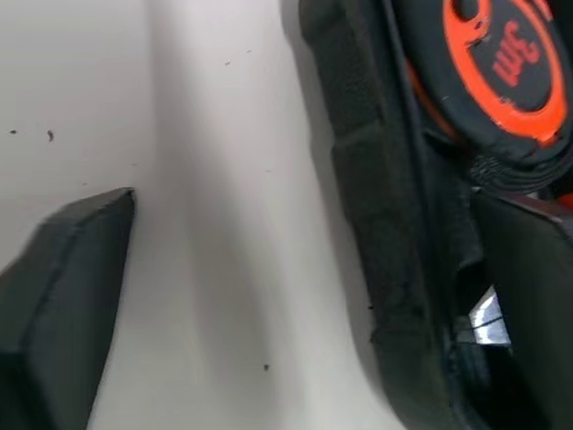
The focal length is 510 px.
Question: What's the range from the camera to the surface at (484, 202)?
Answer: 10 centimetres

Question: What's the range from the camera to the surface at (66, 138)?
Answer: 10 centimetres

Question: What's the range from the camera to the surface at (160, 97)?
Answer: 11 centimetres

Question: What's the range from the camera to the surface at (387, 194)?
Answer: 10 centimetres

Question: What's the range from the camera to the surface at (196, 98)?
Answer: 11 centimetres

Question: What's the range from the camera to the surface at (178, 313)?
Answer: 10 centimetres

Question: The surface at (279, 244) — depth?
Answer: 12 centimetres

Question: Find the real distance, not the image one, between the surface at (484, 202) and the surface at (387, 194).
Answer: 2 centimetres

